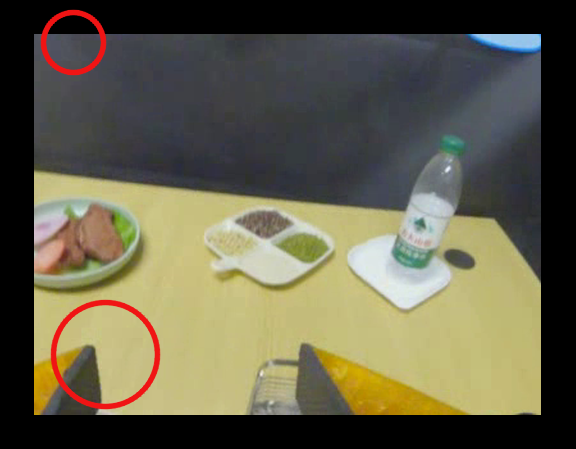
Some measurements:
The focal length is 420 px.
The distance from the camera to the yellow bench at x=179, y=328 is 447 mm.
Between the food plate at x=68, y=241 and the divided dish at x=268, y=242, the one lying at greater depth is the divided dish.
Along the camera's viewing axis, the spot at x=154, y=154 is 727 mm out.
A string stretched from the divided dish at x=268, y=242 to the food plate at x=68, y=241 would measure 278 mm.
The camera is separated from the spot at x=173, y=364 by 401 mm.
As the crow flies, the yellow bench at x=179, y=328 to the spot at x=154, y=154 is 416 mm.
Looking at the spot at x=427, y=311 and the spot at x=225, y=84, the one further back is the spot at x=225, y=84.
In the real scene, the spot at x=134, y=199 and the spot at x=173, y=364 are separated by 381 mm, point to point.
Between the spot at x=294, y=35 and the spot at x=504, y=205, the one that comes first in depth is the spot at x=294, y=35.
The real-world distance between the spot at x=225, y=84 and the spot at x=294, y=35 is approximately 148 mm.
